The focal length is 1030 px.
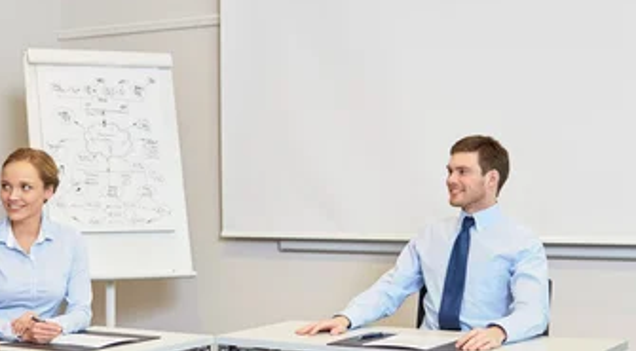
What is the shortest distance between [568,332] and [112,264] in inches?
81.9

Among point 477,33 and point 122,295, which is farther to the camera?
point 122,295

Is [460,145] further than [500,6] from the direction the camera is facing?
No

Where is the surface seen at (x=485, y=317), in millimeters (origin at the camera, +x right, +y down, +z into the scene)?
(577, 493, 3597)

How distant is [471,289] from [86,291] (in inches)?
54.1

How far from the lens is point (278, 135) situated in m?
4.92

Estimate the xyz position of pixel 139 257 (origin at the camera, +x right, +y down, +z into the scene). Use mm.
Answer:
(-854, 391, 4885)

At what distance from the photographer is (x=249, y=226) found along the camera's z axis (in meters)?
5.03

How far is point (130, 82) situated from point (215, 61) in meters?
0.45

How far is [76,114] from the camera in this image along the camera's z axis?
4.89 meters

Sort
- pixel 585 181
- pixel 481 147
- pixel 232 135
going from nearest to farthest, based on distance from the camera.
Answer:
pixel 481 147 < pixel 585 181 < pixel 232 135

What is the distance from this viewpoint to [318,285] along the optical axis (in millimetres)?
4901

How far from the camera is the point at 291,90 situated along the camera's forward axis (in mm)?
4886

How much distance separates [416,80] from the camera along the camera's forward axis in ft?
15.0

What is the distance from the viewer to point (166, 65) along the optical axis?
5.09 meters

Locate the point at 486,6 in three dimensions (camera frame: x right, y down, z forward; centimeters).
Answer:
(71, -71, 444)

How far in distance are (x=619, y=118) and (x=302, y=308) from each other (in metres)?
1.71

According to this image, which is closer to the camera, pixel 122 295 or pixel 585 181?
pixel 585 181

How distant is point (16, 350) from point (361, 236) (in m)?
2.11

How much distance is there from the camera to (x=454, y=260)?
11.9ft

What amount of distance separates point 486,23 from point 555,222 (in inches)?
34.9

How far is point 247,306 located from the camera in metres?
5.09

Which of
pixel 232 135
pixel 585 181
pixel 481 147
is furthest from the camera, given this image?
pixel 232 135
